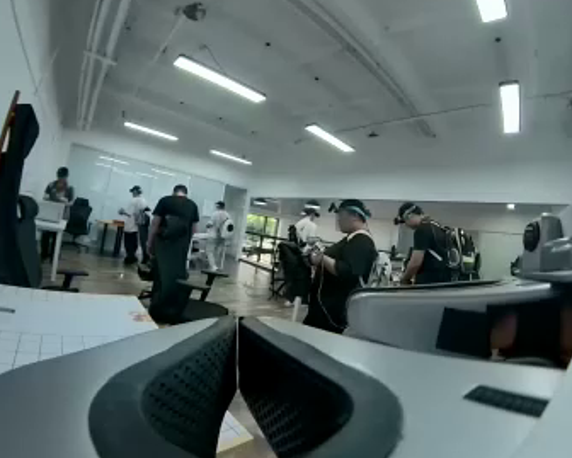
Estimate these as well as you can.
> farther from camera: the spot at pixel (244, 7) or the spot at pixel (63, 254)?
The spot at pixel (63, 254) sits farther back.
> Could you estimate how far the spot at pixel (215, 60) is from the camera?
Roughly 3.34 meters.
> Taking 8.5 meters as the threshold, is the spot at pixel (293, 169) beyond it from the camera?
No.
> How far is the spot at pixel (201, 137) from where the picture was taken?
The depth is 5.51 meters.
